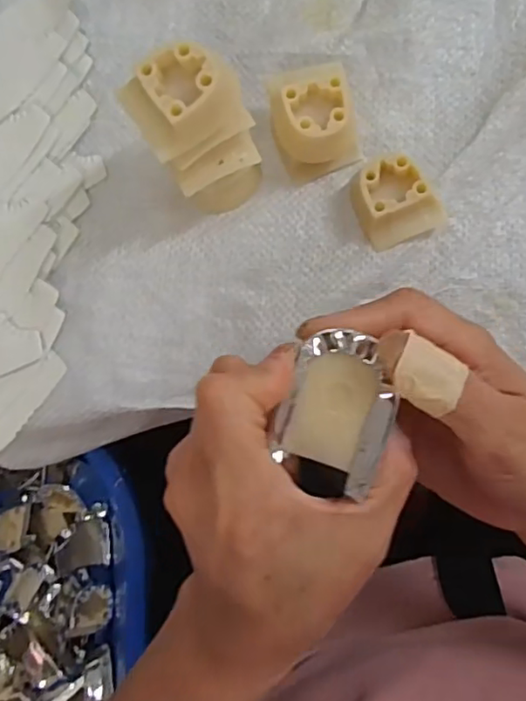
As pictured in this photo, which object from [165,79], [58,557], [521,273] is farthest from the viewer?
[58,557]

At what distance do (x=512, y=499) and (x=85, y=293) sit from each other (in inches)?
8.27

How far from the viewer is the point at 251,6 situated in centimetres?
29.9

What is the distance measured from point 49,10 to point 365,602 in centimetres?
37.7

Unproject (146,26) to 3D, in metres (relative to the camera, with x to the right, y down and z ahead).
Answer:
(-0.063, -0.173, 0.301)

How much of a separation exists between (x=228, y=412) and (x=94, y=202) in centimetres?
16.9

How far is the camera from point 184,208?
29.5 cm

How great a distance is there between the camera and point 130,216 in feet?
0.976

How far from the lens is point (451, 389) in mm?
199

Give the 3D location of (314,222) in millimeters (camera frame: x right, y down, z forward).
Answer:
(26, -66, 295)

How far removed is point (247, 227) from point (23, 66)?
14.6cm

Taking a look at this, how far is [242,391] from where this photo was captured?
0.610ft

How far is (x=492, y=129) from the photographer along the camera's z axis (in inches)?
11.21

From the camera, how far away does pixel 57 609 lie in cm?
45.0

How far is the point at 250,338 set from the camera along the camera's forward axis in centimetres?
29.3

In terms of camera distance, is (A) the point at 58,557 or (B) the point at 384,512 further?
(A) the point at 58,557

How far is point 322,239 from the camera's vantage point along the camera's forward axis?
294mm

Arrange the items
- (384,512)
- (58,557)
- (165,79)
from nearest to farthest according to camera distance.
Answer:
(384,512) < (165,79) < (58,557)

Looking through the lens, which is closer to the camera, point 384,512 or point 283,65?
point 384,512

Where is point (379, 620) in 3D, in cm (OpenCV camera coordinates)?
(6.7, 15.3, 35.8)

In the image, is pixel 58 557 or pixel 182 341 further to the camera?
pixel 58 557

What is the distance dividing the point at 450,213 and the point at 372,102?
0.070m

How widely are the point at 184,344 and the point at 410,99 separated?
0.170 metres
